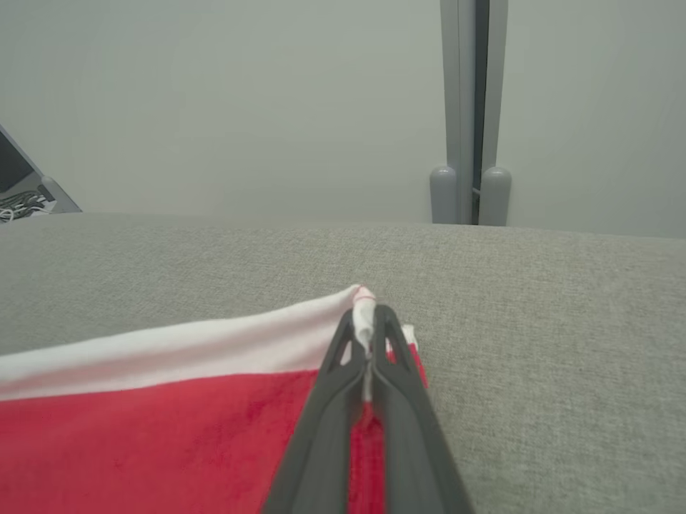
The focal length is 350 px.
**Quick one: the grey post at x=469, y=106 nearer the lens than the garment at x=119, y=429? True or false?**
False.

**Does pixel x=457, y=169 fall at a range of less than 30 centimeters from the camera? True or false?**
False.

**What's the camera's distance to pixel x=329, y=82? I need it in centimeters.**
Approx. 49.6 centimeters.

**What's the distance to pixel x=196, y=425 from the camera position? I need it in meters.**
Approx. 0.149 meters.

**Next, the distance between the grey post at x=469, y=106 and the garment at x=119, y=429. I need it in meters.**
Approx. 0.474 meters.

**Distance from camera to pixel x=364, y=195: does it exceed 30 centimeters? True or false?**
True.

